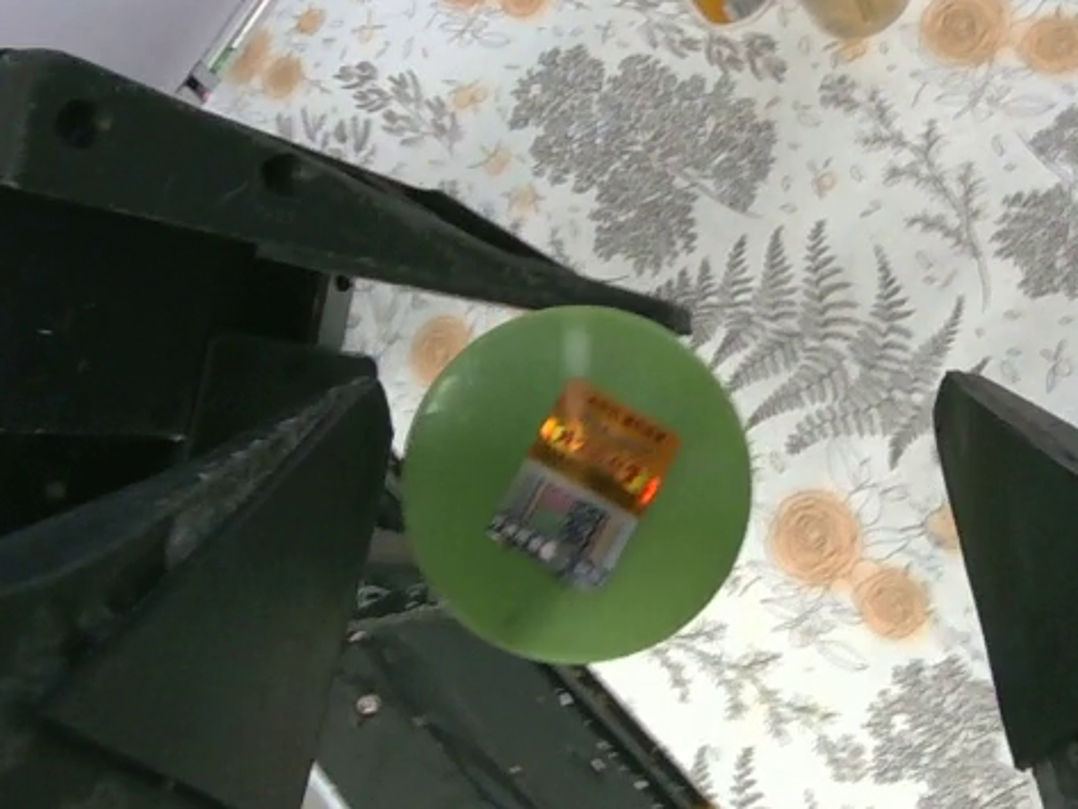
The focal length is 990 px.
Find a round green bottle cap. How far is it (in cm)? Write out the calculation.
Pixel: (559, 625)
Edges: (577, 308), (577, 664)
Size in the image = 664 − 308 = 356 px
Actual size ≈ 4.9 cm
Depth = focal length × actual size / size in the image = 990 × 4.9 / 356 = 13.6 cm
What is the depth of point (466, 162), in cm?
53.8
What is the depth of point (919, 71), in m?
0.451
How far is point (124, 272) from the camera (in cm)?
17.4
